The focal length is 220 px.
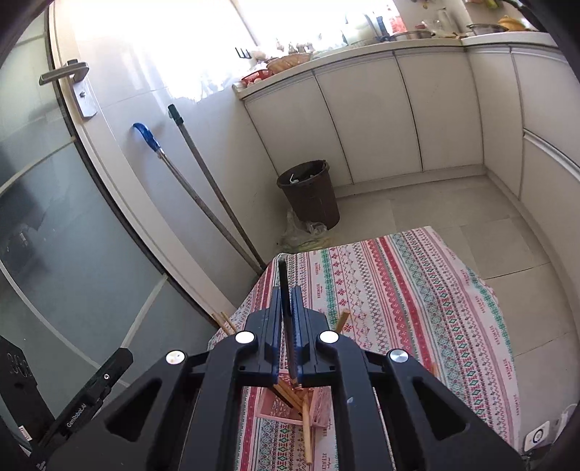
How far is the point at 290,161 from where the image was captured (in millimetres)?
1177

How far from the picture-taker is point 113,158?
331 mm

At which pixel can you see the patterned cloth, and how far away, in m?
(417, 290), 0.369 m

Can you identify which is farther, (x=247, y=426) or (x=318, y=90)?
(x=318, y=90)

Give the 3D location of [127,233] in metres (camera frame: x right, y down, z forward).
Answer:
(-0.323, -0.012, 0.370)

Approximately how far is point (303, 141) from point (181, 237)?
2.615ft

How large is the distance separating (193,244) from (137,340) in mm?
352

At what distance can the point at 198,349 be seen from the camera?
472mm

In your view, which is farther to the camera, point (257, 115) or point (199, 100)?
point (257, 115)

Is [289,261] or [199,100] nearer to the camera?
[289,261]

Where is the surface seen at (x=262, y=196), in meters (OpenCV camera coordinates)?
(-0.114, -0.211, 1.077)

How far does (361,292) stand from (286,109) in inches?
37.47

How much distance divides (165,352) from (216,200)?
1.766 feet

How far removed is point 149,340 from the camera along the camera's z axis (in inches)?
14.11

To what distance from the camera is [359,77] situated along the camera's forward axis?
784mm

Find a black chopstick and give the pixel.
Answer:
(284, 290)

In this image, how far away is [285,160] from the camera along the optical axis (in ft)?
3.862

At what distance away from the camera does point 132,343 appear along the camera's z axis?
12.66 inches

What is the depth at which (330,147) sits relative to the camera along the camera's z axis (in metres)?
1.062
